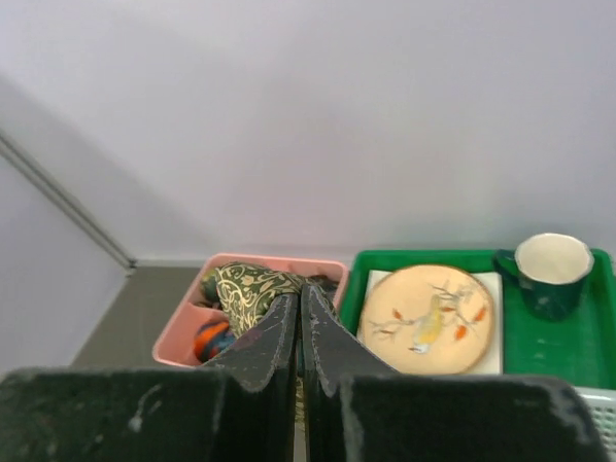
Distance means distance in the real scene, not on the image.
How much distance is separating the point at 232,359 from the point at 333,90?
1.658 ft

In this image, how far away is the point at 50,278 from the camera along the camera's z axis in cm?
92.6

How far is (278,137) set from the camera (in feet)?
2.05

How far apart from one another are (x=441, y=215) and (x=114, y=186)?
667 millimetres

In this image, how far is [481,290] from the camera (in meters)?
0.61

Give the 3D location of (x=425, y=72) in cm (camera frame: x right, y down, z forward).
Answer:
(14.1, -18.9, 48.0)

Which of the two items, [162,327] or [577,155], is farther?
[162,327]

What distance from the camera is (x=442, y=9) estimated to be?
425mm

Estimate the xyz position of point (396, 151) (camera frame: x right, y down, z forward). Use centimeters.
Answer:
(12.6, -11.3, 57.9)

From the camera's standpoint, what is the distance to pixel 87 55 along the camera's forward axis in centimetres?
61.7

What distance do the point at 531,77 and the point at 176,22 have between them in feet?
1.45

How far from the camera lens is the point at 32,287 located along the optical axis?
35.00 inches

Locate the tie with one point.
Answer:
(238, 289)

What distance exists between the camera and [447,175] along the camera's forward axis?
0.58m

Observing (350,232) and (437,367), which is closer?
(437,367)

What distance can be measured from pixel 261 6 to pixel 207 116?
205mm

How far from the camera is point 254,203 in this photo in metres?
0.76

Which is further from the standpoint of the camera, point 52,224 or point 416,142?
point 52,224
